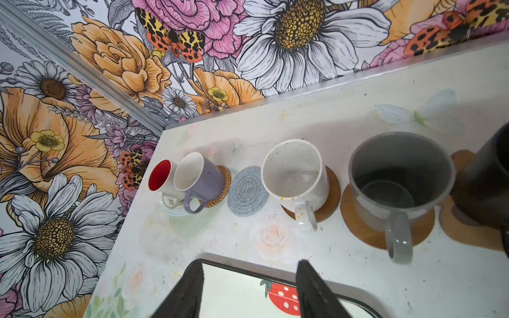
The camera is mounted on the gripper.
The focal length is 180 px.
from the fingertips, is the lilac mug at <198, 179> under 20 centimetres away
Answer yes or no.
No.
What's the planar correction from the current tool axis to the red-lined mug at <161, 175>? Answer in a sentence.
Move the gripper 22.7 centimetres left and 14.0 centimetres down.
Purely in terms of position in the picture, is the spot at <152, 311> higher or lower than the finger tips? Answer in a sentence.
The spot at <152, 311> is lower in the picture.
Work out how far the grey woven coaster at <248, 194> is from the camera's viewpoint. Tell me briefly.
Maybe 39.2 centimetres.
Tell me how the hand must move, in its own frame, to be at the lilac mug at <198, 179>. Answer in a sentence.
The TCP reaches the lilac mug at <198, 179> after a tool-frame translation of 9.9 centimetres left, 9.6 centimetres down and 25.4 centimetres forward.
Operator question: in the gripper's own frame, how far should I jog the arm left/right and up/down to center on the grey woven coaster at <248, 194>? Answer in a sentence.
Go 0.1 centimetres right and 13.8 centimetres down.
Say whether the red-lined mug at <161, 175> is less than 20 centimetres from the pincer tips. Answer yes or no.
No.
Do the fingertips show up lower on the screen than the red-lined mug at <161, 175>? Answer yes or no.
Yes.
